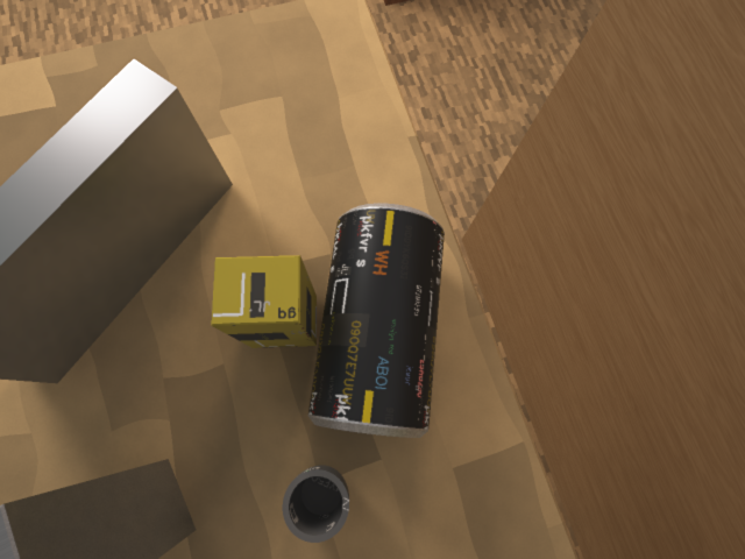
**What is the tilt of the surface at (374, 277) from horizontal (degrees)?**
11

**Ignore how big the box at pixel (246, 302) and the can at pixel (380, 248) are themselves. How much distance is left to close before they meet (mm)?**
5

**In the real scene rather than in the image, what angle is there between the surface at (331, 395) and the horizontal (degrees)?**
39

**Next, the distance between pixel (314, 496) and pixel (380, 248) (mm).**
150

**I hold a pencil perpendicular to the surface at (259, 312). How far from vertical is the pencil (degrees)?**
0

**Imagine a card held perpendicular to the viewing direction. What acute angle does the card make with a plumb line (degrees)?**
74

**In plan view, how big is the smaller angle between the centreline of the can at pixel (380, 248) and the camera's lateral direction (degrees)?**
83

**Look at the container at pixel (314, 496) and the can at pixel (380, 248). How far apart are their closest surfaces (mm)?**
22

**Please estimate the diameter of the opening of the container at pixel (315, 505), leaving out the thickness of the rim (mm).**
28

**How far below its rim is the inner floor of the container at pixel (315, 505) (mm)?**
35

